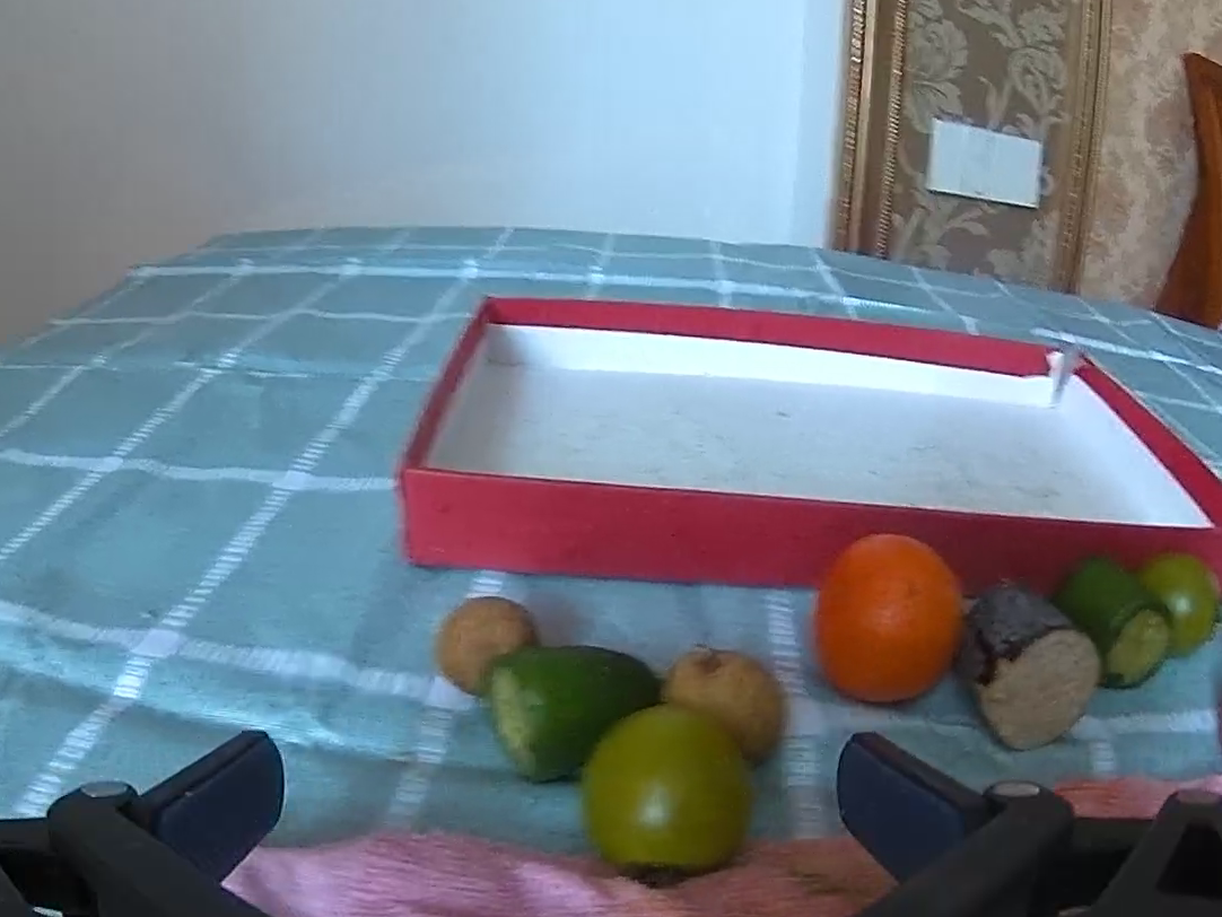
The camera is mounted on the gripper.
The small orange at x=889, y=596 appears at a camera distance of 0.19 m.
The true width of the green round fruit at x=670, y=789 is 0.03 m.
